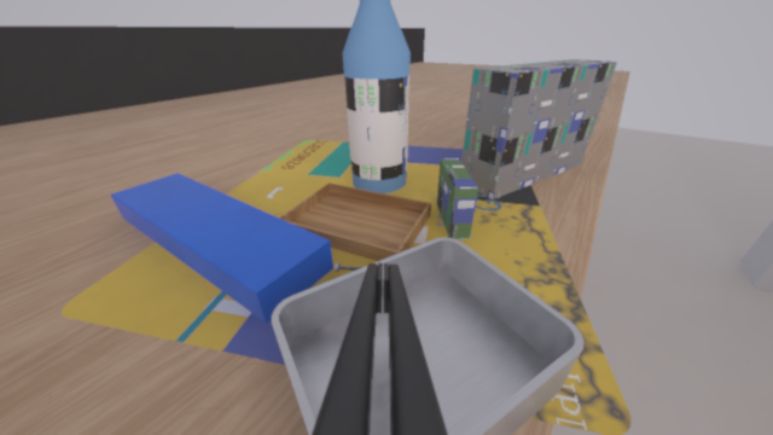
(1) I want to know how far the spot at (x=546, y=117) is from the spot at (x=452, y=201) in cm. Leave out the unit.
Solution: 14
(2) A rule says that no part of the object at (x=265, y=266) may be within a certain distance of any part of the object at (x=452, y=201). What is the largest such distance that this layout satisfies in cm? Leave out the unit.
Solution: 9
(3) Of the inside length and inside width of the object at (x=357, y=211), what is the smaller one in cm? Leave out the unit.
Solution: 7
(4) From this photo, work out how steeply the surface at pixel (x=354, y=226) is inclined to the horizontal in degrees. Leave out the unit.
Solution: 0
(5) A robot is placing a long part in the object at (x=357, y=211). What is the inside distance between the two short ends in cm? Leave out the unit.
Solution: 10
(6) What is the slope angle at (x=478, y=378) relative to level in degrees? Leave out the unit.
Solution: 0
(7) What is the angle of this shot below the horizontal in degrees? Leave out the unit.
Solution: 32
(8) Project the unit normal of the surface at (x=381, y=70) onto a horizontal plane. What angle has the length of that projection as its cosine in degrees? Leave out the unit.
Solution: 0
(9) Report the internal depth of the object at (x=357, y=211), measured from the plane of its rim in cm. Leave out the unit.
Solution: 1
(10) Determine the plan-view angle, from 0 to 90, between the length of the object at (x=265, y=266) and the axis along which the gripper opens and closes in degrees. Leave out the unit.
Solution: 34
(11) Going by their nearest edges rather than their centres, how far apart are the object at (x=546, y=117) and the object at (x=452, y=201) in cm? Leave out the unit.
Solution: 4
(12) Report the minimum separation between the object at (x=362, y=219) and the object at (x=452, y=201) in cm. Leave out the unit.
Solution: 1
